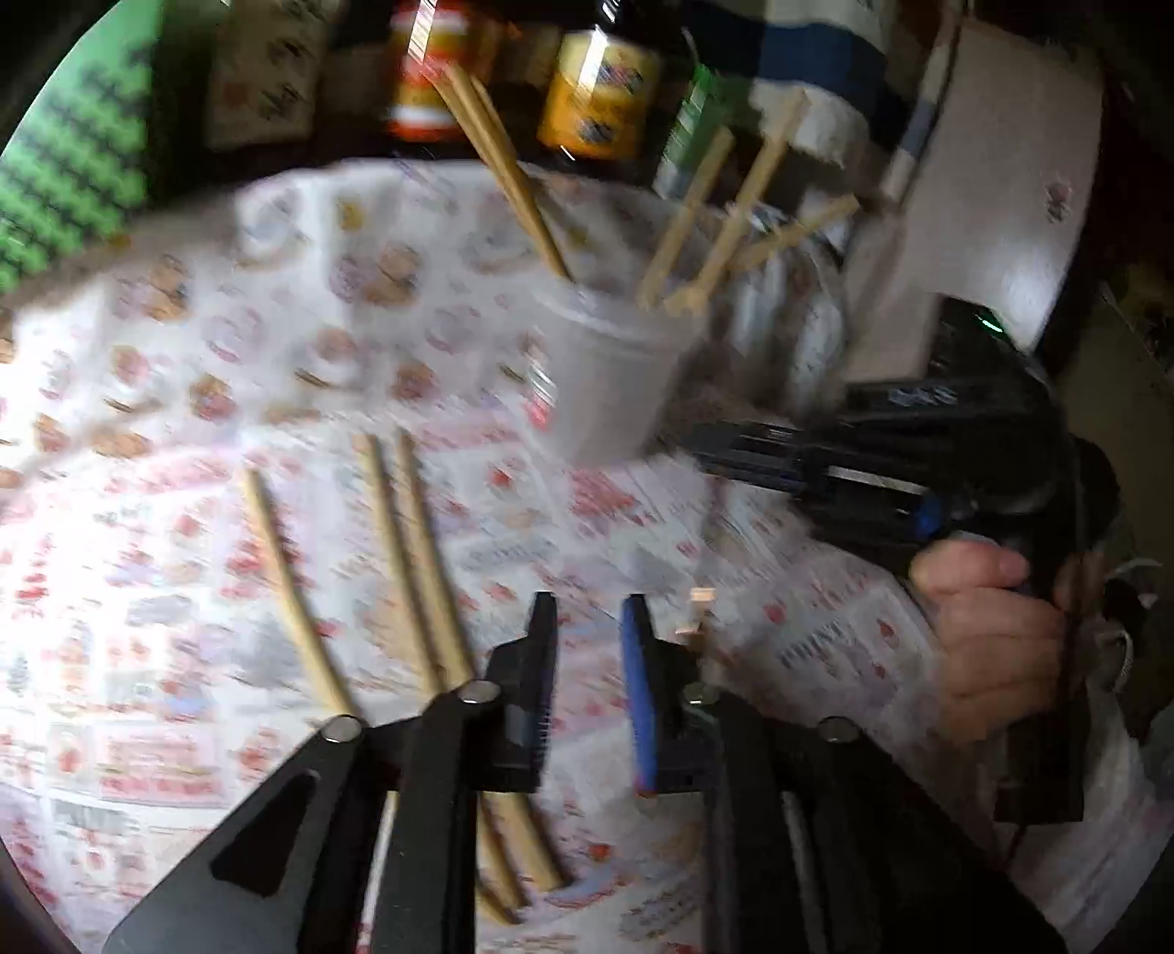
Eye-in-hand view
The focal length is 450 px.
which way must the printed cloth @ 279,319 travel sideways to end up centred in the photo? right
Would the translucent cup be too wide to fit between fingers spread 5.4 cm apart? Yes or no? yes
Tell me the move, in the camera's own directions (left/right, up/down, forward/back), that brings the printed cloth @ 279,319 to where the translucent cup @ 605,362 is. Measure in cm. right: 17.2, then down: 3.0, then forward: 2.2
